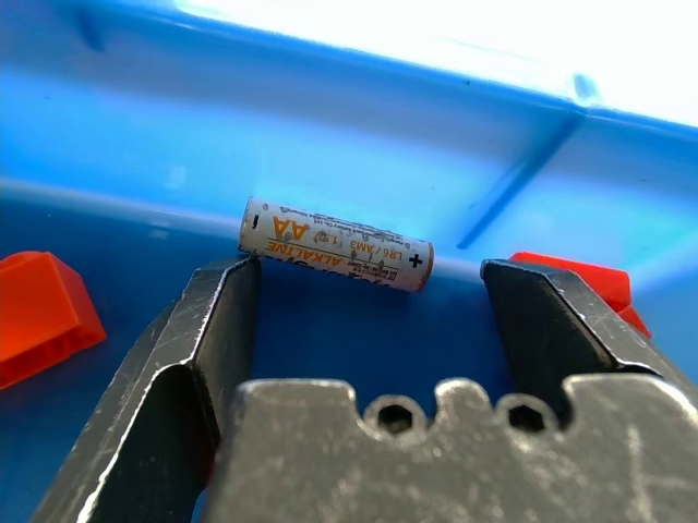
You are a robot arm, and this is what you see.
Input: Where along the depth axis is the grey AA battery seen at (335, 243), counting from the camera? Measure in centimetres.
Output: About 10 centimetres.
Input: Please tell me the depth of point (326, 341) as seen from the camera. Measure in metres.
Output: About 0.10 metres.
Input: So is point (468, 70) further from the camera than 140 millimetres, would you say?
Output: no
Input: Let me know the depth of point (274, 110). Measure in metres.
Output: Point (274, 110) sits about 0.08 metres away.
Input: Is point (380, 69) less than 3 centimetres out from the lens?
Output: no
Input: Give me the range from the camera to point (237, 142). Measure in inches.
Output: It's 3 inches away.
